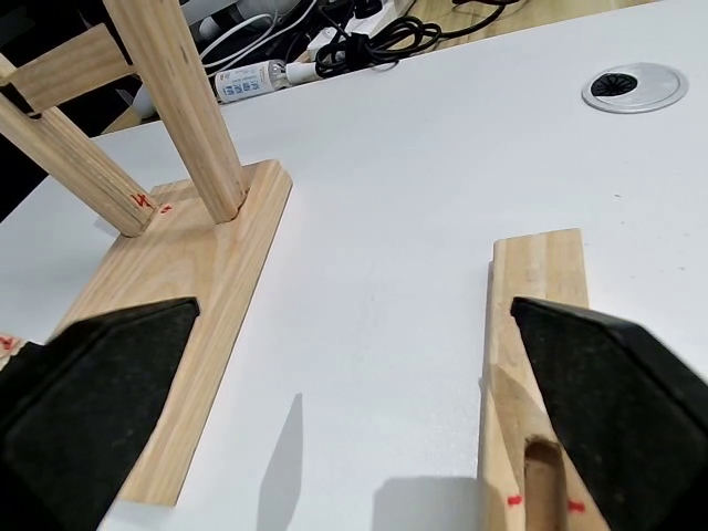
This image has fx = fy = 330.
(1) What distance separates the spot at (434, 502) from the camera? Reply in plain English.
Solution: From where the picture was taken, the spot at (434, 502) is about 0.128 meters away.
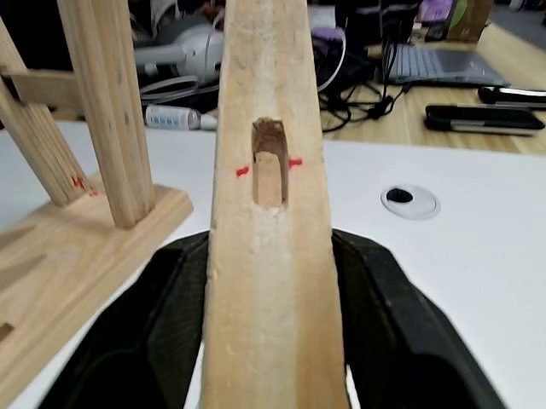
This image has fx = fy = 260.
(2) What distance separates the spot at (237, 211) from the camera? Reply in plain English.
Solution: From where the picture was taken, the spot at (237, 211) is about 0.085 meters away.
